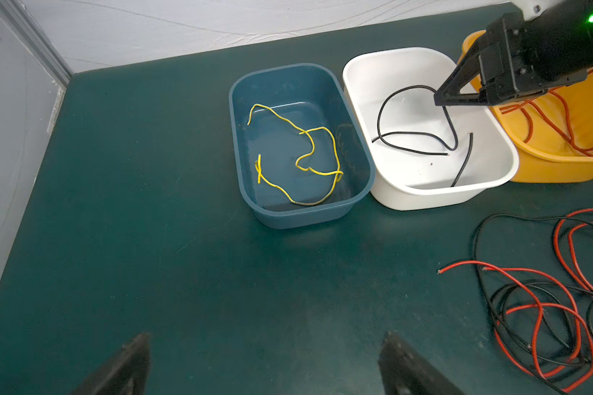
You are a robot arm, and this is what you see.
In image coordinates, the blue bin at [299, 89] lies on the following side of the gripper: right.
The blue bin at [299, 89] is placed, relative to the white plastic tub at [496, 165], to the left in this shot.
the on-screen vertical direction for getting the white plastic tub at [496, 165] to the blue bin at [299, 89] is up
